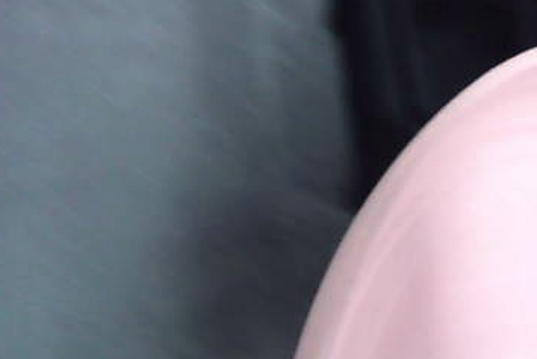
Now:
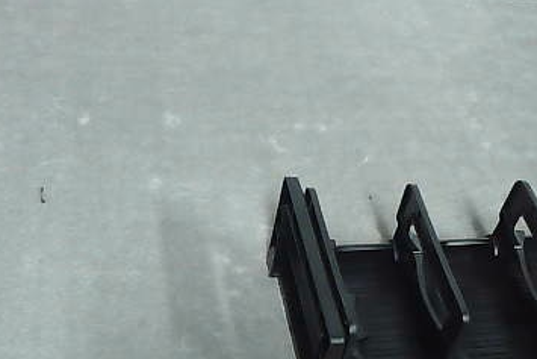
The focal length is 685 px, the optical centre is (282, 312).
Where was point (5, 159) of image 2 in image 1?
out of view
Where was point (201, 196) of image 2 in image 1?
out of view
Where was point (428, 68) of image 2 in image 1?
out of view
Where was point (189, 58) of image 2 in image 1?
out of view
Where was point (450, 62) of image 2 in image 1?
out of view
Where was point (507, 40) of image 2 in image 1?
out of view
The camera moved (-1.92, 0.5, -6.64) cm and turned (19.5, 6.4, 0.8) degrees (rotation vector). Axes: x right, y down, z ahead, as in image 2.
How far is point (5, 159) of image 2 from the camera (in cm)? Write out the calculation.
Same point in image 1: out of view, so can't triangulate
Estimated depth ≈ 48.9 cm
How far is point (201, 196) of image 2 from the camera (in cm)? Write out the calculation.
Same point in image 1: out of view, so can't triangulate
Estimated depth ≈ 49.7 cm
